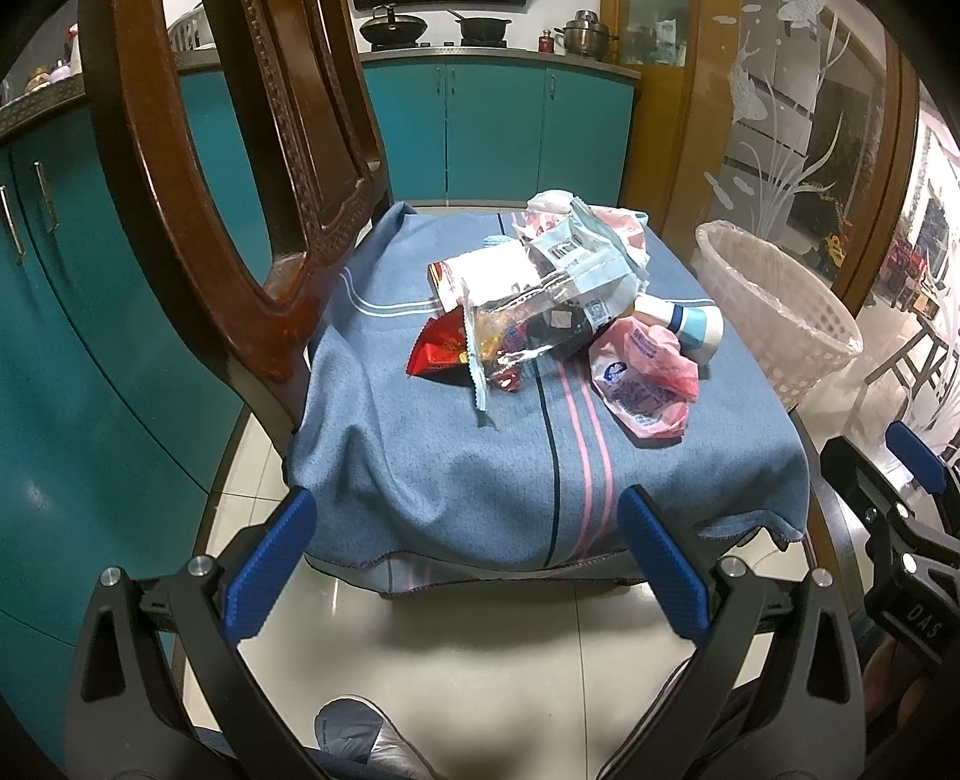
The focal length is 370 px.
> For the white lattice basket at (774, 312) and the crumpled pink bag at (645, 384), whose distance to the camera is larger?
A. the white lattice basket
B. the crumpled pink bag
A. the white lattice basket
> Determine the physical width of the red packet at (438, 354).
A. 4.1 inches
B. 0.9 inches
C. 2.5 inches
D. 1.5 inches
D. 1.5 inches
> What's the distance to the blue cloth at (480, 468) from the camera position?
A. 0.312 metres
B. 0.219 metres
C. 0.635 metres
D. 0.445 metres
B. 0.219 metres
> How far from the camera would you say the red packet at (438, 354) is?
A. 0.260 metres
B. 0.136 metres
A. 0.260 metres
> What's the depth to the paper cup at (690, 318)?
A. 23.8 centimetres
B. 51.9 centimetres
A. 23.8 centimetres
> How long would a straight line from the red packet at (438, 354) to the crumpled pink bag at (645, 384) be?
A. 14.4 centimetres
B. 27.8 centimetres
A. 14.4 centimetres
